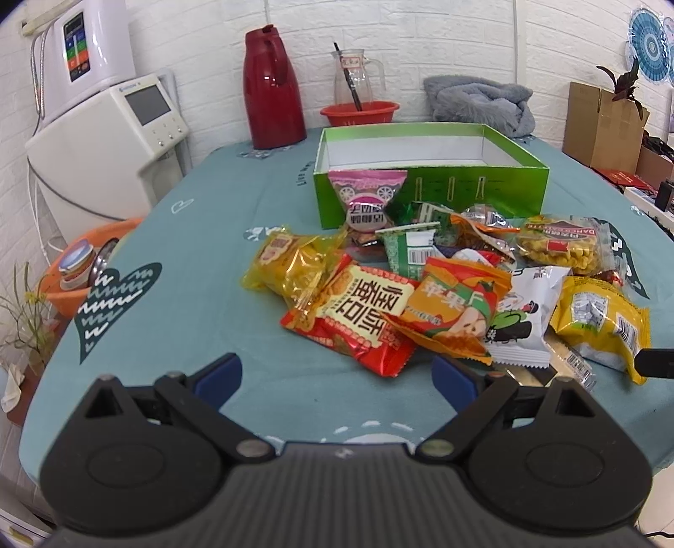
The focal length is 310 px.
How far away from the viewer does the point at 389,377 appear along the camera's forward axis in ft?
0.675

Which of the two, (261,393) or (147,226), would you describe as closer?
(261,393)

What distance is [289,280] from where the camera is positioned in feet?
0.763

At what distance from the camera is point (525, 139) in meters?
0.620

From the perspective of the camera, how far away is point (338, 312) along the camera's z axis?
8.76 inches

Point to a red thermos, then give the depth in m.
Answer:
(274, 89), 0.588 m

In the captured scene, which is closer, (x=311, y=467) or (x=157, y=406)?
(x=311, y=467)

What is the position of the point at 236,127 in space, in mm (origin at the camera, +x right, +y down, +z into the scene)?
(-303, -419, 751)

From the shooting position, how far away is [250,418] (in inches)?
7.42

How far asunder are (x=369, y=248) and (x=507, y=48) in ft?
2.613

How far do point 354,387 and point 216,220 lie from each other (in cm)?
32.1

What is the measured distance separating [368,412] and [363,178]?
22.0cm

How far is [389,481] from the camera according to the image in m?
0.050

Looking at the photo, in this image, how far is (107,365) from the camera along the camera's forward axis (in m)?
0.225

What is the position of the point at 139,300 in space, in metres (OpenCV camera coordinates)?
(-0.231, 0.022, 0.294)

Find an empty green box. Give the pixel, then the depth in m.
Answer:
(430, 190), 0.321 m

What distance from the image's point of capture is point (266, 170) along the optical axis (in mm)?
543

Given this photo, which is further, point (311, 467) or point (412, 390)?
point (412, 390)

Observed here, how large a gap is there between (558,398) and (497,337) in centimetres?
11.8
